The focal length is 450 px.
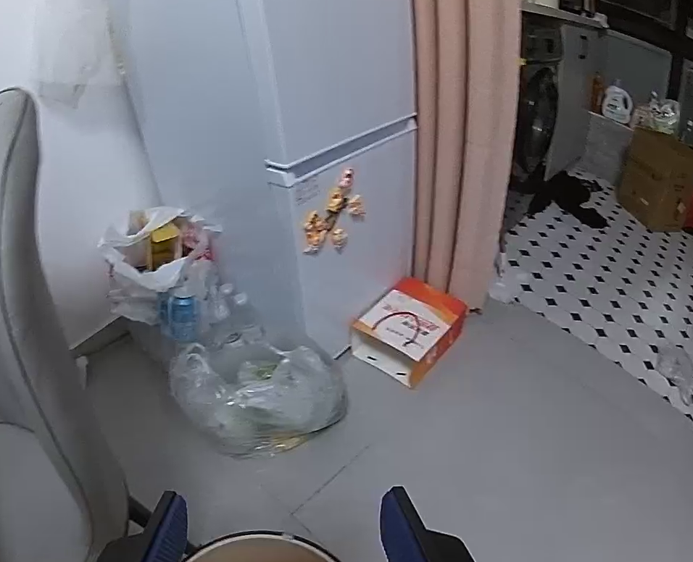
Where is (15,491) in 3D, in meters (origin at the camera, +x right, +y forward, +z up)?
(-0.446, 0.428, -0.264)

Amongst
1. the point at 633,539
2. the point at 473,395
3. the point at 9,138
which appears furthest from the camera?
the point at 473,395

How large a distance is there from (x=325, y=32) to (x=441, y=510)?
38.31 inches

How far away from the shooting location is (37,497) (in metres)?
0.425

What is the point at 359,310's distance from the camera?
3.854 ft

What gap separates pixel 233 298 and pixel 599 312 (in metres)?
1.195

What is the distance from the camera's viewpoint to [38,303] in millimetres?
310

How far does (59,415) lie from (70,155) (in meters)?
0.880

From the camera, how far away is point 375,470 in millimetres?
928

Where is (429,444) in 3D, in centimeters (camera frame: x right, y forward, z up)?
(20.2, 97.9, -37.1)

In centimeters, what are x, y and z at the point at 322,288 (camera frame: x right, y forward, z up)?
(-5.4, 100.7, -1.7)

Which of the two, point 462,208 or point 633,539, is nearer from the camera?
point 633,539

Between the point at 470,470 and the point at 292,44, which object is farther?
the point at 470,470

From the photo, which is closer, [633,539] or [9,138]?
[9,138]

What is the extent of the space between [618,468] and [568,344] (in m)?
0.426

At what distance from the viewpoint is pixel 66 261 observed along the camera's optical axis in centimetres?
105.2

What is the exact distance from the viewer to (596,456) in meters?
0.933

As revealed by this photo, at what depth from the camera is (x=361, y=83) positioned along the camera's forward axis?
853 mm

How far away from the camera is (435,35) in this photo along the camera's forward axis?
0.905m

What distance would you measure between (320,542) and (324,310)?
525mm

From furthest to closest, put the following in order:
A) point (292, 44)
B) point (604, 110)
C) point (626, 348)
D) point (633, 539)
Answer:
point (604, 110), point (626, 348), point (633, 539), point (292, 44)

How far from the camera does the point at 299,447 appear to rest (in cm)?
97.4

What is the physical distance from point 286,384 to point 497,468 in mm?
527
